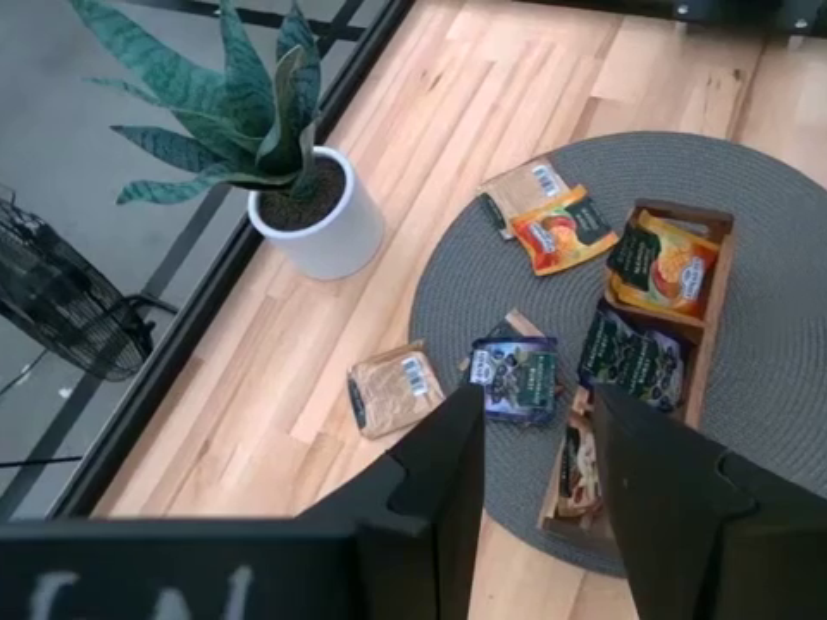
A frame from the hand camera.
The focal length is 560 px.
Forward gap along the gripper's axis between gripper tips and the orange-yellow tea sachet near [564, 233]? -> about 37.3 cm
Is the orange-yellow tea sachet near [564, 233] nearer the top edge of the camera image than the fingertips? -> yes
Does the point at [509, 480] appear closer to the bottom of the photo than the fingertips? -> yes
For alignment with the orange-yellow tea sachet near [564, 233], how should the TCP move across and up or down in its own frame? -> 5.1 cm to the right; 4.1 cm down
